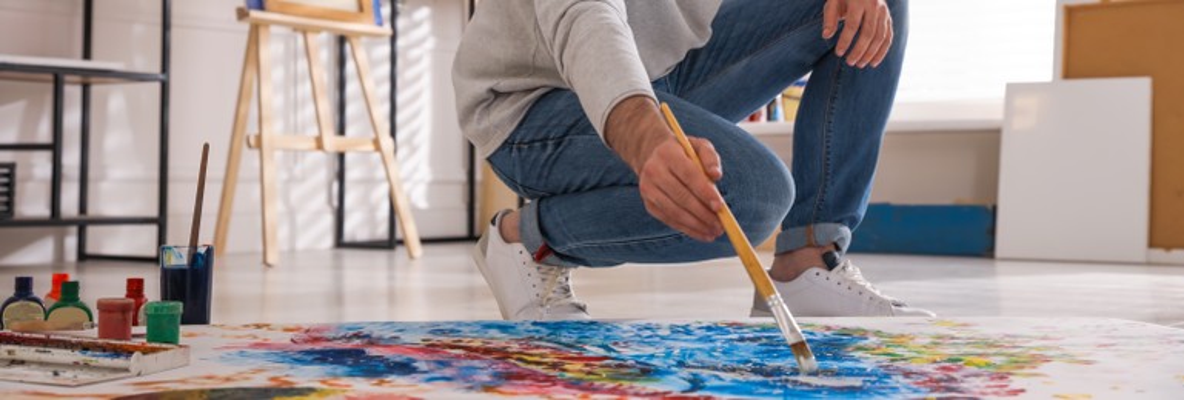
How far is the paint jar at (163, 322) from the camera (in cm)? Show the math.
Edge pixels: (163, 300), (163, 343)
Actual span parallel to the image plane ~ 4.0 cm
Span in pixels = 343 - 300 = 43 px
Focal length ~ 1360 px
Depth = focal length * actual span / span in pixels = 1360 * 4.0 / 43 = 126.5 cm
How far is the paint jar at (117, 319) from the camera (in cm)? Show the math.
Edge pixels: (115, 298), (115, 340)
Actual span parallel to the image plane ~ 3.9 cm
Span in pixels = 340 - 298 = 42 px
Depth = focal length * actual span / span in pixels = 1360 * 3.9 / 42 = 126.3 cm
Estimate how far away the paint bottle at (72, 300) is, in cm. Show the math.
Edge pixels: (45, 313), (93, 313)
Actual span parallel to the image plane ~ 5.2 cm
Span in pixels = 93 - 45 = 48 px
Depth = focal length * actual span / span in pixels = 1360 * 5.2 / 48 = 147.3 cm
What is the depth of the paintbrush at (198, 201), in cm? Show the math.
Edge pixels: (208, 142), (191, 261)
Actual span parallel to the image plane ~ 13.4 cm
Span in pixels = sqrt((208 - 191)**2 + (261 - 142)**2) = 120 px
Depth = focal length * actual span / span in pixels = 1360 * 13.4 / 120 = 151.9 cm
